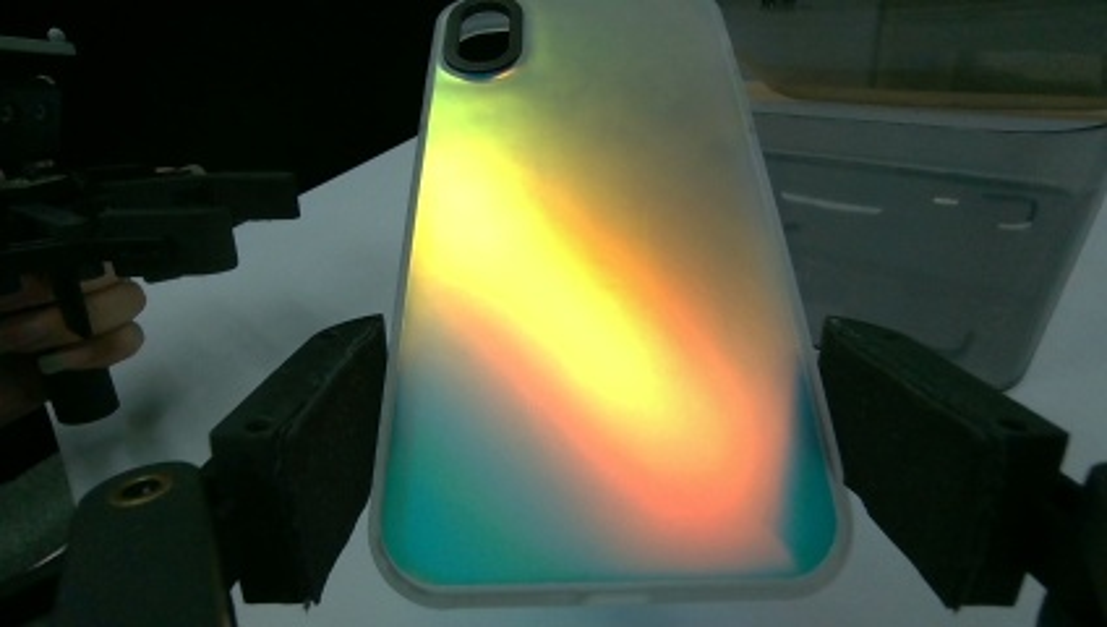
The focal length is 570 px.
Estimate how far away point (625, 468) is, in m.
0.081
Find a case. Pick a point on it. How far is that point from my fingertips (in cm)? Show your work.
Where the fingertips would meet: pixel (597, 346), depth ≈ 11.2 cm
Case: pixel (601, 325), depth ≈ 9.0 cm
Forward = object depth − fingertip depth = 9.0 − 11.2 = -2.2 cm
Right of the fingertips ≈ -0.1 cm
Down from the fingertips ≈ -0.5 cm
Distance = √(forward² + right² + down²) = √((-2.2)² + (-0.1)² + (-0.5)²) = 2.3 cm
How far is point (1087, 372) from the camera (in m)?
0.196
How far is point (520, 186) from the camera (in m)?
0.107
